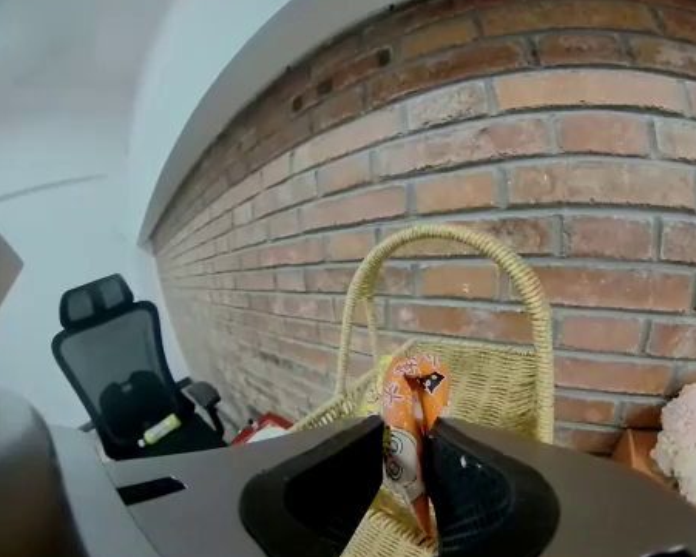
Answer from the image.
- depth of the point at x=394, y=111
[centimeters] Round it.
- 30 centimeters
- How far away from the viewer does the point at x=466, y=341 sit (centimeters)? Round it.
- 29 centimeters
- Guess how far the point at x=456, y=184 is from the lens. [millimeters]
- 262 millimeters
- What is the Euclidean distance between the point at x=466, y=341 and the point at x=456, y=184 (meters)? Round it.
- 0.21 meters
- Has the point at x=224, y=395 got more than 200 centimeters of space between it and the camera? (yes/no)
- no
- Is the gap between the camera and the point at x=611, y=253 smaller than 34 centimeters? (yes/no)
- yes
